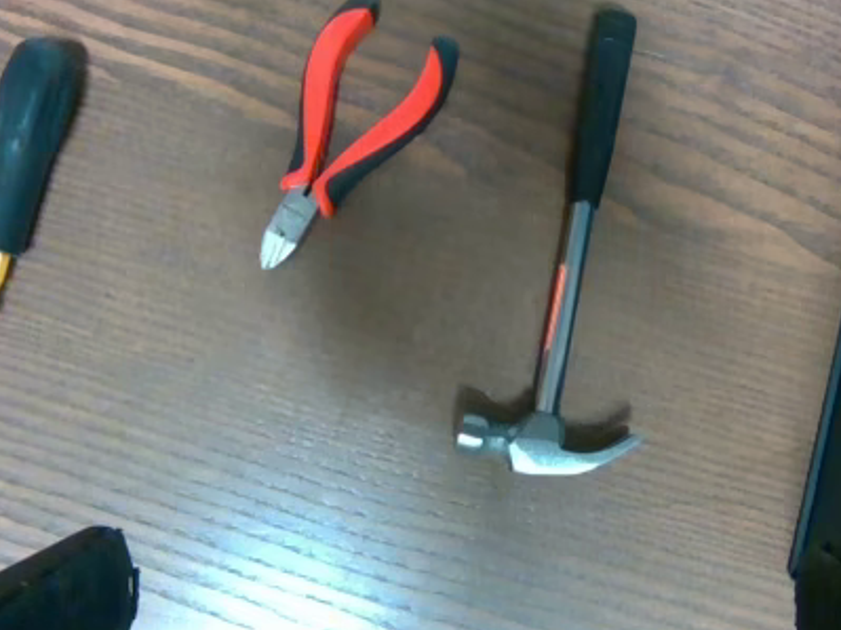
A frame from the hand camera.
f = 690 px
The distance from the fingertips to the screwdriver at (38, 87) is 0.234 meters.
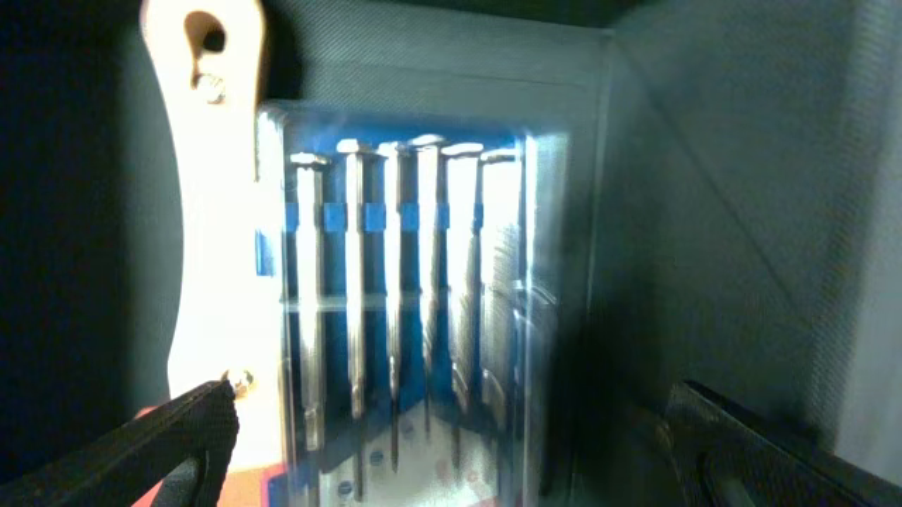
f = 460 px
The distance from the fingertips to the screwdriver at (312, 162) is 0.070 meters.
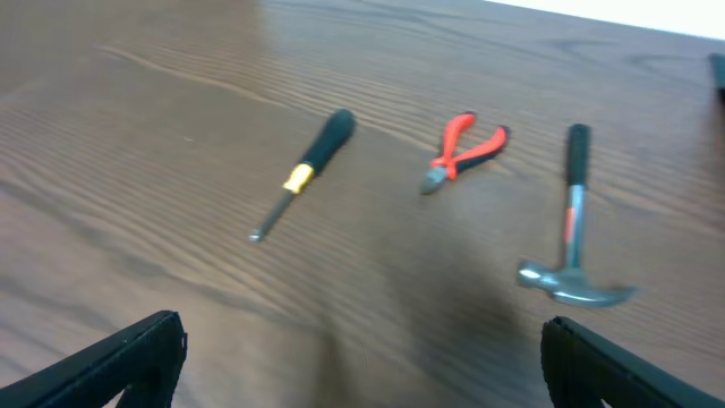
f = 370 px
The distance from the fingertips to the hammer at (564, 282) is 0.181 meters.
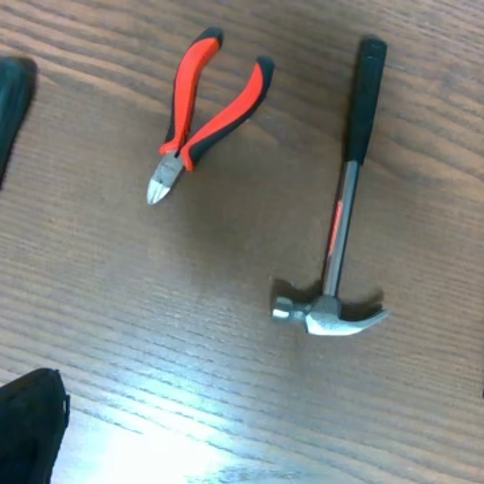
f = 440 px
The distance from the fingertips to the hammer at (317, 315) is 0.152 meters.
